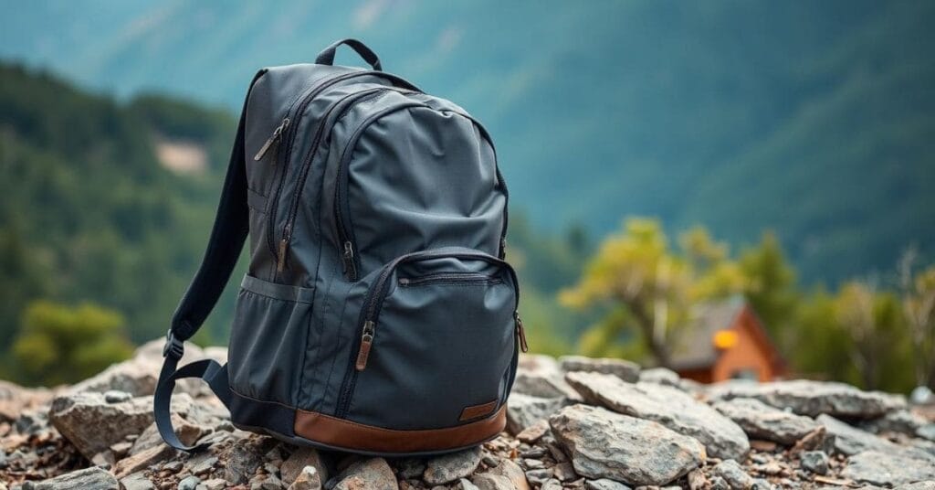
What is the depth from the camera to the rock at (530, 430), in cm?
380.9
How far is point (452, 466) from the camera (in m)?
3.234
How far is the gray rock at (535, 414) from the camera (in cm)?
407.8
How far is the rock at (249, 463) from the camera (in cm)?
331.2
